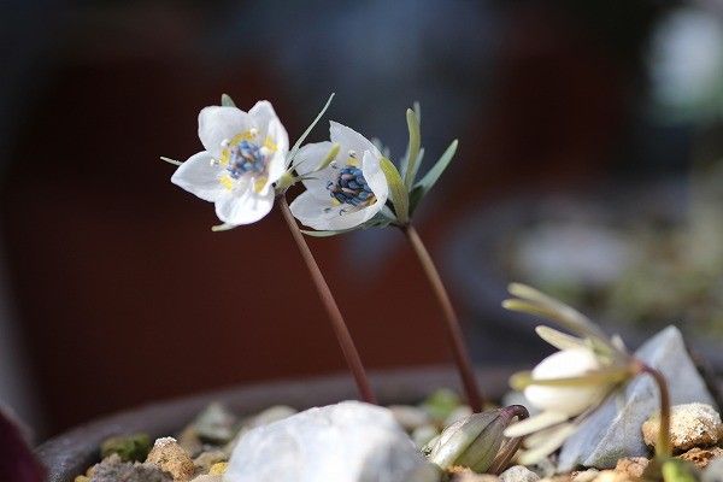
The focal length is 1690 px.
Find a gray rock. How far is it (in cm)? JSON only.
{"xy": [635, 406], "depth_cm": 28.8}
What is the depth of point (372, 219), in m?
0.284
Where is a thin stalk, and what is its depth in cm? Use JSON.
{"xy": [330, 309], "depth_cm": 28.5}
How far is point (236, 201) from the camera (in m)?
0.272
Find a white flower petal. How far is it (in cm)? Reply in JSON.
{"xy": [565, 394], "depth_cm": 24.7}
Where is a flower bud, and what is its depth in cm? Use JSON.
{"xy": [476, 440], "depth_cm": 27.2}
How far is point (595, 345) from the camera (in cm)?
25.0
